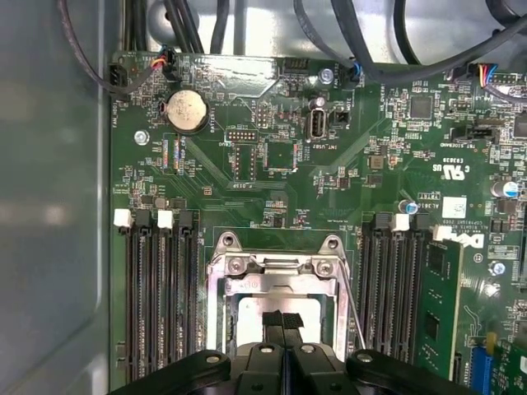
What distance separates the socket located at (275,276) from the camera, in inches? Maybe 6.8 inches.
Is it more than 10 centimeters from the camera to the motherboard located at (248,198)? Yes
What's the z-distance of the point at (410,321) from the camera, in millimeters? Around 180 millimeters.
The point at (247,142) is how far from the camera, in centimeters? The point at (247,142) sits about 17.4 centimeters away.
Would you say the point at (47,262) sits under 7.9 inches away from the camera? Yes
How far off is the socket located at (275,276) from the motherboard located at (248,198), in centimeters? About 4.4 centimeters apart.
